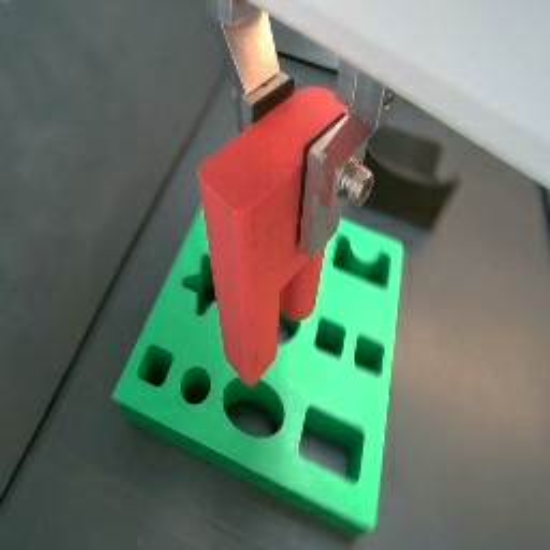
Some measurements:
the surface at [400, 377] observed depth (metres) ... 0.368
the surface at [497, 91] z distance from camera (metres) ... 0.057
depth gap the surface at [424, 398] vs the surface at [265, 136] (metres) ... 0.236
